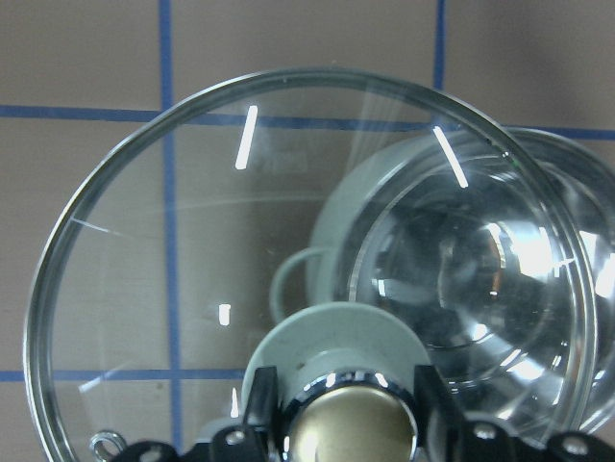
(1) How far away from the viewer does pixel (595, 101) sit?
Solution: 42.3 centimeters
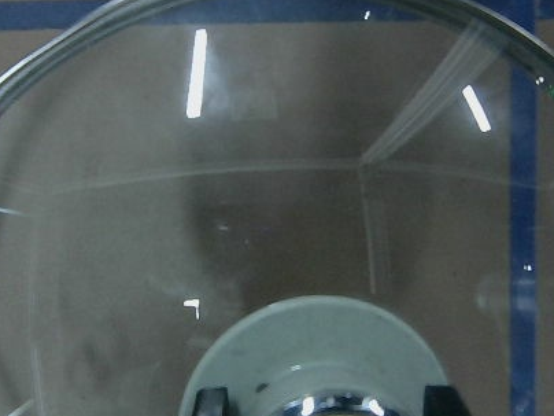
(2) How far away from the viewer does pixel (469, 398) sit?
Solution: 24.4 centimeters
